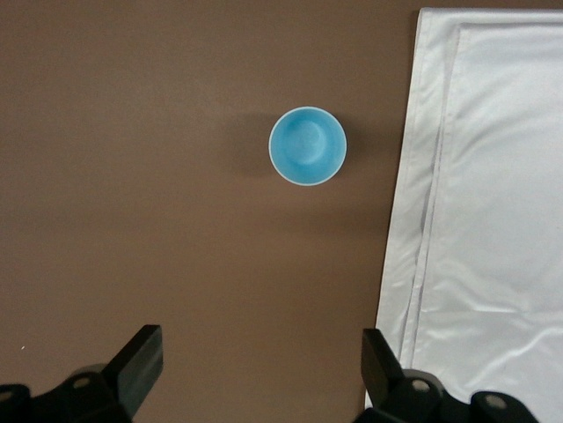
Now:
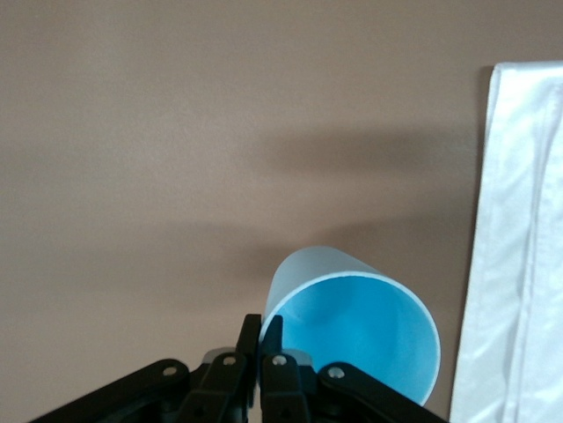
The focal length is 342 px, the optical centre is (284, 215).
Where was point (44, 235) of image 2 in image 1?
[114, 120]
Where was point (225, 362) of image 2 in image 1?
on the gripper
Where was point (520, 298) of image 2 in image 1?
[432, 173]
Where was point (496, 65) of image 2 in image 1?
[420, 9]
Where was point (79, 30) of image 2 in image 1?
out of view
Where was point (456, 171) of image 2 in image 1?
[394, 83]
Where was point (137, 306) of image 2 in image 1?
[176, 172]
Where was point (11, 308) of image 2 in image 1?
[89, 172]
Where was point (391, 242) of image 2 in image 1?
[349, 131]
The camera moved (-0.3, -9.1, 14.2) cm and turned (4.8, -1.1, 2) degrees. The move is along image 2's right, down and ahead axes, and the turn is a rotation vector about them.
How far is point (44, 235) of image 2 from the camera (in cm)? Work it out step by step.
In image 1: (114, 120)
Lens distortion: small
Corrected for the turn = (114, 120) rotated by (-4.8, 1.1, -2) degrees = (123, 157)
Disparity in x = 123 − 44 = 79 px
Pixels from centre = 123 − 284 = -161 px
Depth = (focal length × move right − pixels from centre × move ahead) ÷ disparity = (342 × (-0.3) − (-161) × 14.2) ÷ 79 = (-102.6 − (-2286.2)) ÷ 79 = 2183.6 ÷ 79 = 27.6 cm
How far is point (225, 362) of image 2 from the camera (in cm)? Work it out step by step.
In image 1: it moves with the camera, so can't triangulate
Estimated depth ≈ 11.6 cm
